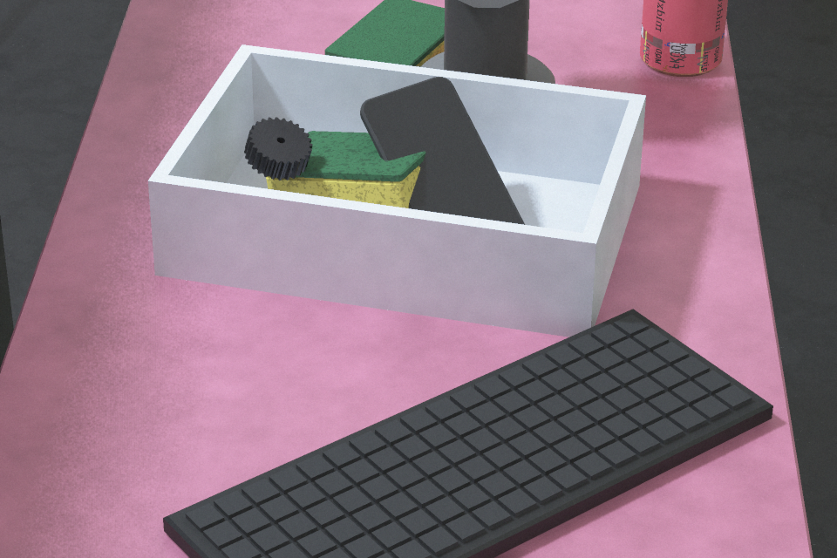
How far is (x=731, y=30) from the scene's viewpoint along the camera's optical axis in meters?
3.235

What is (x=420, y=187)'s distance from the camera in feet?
4.781

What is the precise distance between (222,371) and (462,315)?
0.164 metres

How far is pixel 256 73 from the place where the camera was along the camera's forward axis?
1.570 m

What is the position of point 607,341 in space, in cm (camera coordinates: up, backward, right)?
(-4.0, -136.3, 12.0)

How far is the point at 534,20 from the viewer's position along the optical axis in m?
1.773

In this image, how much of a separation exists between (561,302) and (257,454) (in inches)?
9.03

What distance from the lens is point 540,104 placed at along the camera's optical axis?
60.05 inches

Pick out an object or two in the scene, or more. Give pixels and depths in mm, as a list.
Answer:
- phone (446, 147): 1473 mm

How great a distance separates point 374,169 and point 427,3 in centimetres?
38.0

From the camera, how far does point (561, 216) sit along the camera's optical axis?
1513 mm

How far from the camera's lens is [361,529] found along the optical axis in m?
1.208

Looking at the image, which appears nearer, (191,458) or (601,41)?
(191,458)

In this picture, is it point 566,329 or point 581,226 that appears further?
point 581,226

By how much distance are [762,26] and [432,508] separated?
2.148m

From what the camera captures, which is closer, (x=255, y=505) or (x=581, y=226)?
(x=255, y=505)

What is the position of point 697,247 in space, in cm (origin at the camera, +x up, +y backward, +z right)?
(2.2, -148.7, 19.4)

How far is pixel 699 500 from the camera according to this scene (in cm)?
125.9
